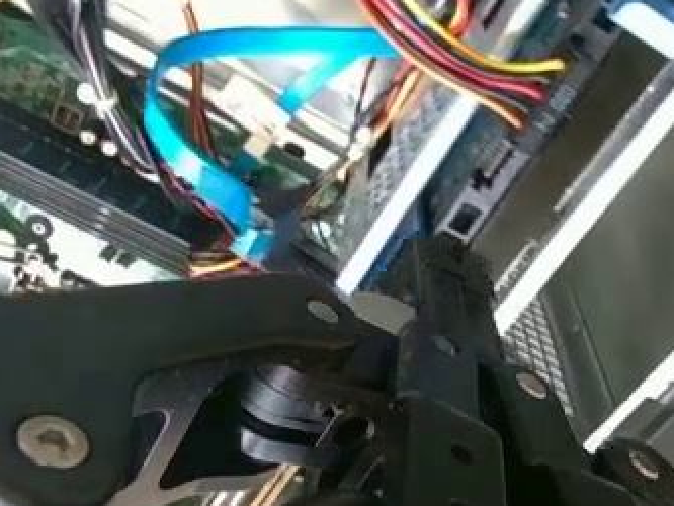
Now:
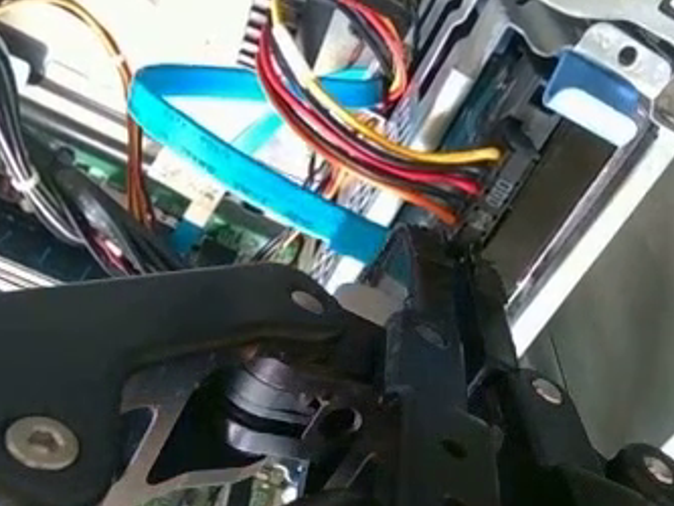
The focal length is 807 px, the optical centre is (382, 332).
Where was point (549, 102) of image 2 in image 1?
[614, 15]
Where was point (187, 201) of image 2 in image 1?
[247, 133]
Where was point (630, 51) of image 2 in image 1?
out of view
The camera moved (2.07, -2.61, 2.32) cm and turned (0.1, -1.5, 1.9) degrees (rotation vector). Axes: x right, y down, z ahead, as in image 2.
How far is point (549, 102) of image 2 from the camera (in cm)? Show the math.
Same point in image 1: (614, 15)
Lens distortion: small
Without the rotation = (614, 15) rotated by (-0.1, 1.5, -1.9) degrees = (626, 6)
Shift in y = 6 - 102 = -96 px
Pixels from centre = 6 - 332 = -326 px
Depth = (focal length * move down - pixels from centre * move ahead) / shift = (807 * (-2.61) - (-326) * 2.32) / (-96) = (-2106.27 - (-756.32)) / (-96) = -1349.95 / (-96) = 14.1 cm
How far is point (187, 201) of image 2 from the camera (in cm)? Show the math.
Same point in image 1: (247, 133)
Lens distortion: small
Without the rotation = (247, 133) rotated by (-0.1, 1.5, -1.9) degrees = (262, 140)
Shift in x = 262 - 187 = 75 px
Pixels from centre = 262 - 382 = -120 px
Depth = (focal length * move right - pixels from centre * move ahead) / shift = (807 * 2.07 - (-120) * 2.32) / 75 = (1670.49 - (-278.4)) / 75 = 1948.89 / 75 = 26.0 cm
